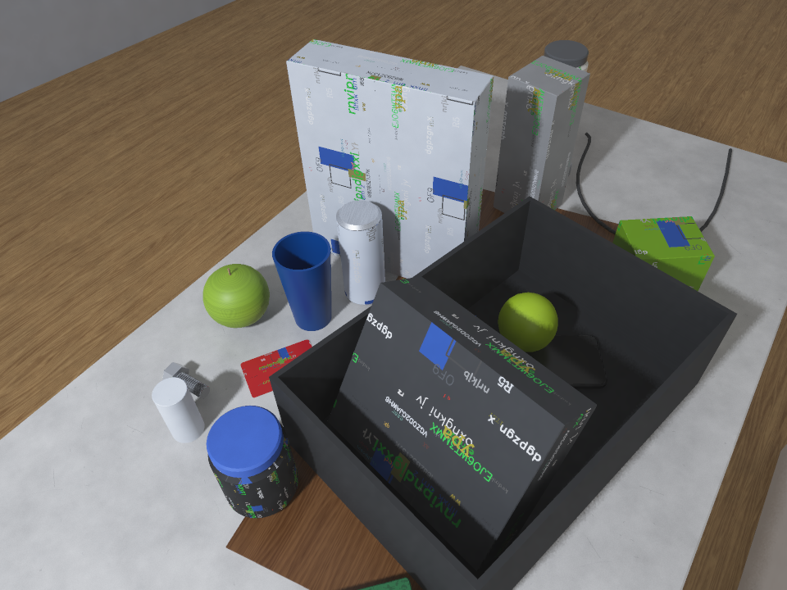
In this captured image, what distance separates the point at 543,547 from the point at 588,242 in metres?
0.334

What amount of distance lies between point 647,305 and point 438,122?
12.02 inches

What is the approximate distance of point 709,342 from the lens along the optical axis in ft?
1.969

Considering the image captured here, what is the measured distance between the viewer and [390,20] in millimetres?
2885

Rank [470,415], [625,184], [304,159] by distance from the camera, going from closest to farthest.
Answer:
[470,415] → [304,159] → [625,184]

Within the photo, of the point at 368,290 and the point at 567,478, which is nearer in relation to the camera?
the point at 567,478

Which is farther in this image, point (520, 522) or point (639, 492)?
point (639, 492)

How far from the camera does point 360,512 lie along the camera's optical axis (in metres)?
0.596

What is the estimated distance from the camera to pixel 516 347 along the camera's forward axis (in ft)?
1.840

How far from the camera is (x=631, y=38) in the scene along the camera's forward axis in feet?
8.899

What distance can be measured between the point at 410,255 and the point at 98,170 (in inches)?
68.66

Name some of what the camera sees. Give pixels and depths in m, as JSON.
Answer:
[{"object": "bolt", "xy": [190, 380], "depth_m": 0.711}, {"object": "can", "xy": [361, 250], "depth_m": 0.733}]

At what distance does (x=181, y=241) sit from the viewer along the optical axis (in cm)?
190.0

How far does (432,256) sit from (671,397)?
0.315 meters

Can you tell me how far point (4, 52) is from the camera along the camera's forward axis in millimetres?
2409

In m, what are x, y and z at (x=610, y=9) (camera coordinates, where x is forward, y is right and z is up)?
(2.909, 0.998, 1.315)

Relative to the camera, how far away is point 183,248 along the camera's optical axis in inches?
73.94

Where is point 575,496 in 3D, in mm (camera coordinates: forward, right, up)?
(531, 153, -169)
